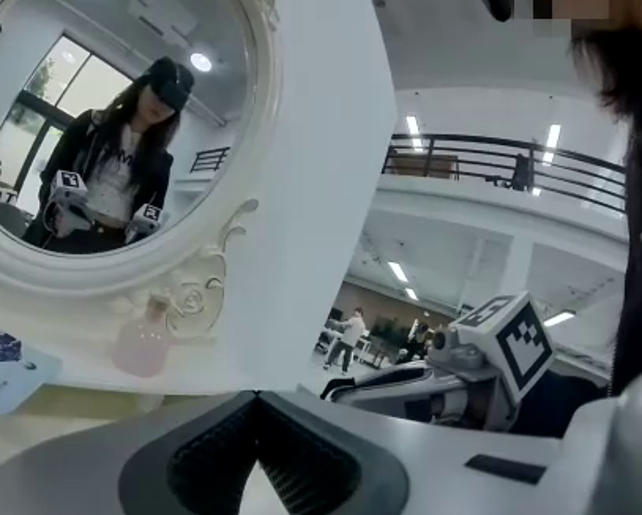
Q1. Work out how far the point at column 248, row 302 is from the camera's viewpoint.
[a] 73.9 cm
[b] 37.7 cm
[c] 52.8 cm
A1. [c]

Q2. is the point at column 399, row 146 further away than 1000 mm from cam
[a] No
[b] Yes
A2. [b]

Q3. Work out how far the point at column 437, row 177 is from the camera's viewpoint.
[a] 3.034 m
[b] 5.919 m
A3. [a]

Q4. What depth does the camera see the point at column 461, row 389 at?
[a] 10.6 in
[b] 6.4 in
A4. [b]

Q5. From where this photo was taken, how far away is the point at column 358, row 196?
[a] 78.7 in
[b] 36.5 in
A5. [b]

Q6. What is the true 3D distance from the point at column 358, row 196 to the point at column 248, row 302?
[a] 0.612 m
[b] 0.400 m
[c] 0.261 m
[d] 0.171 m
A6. [a]

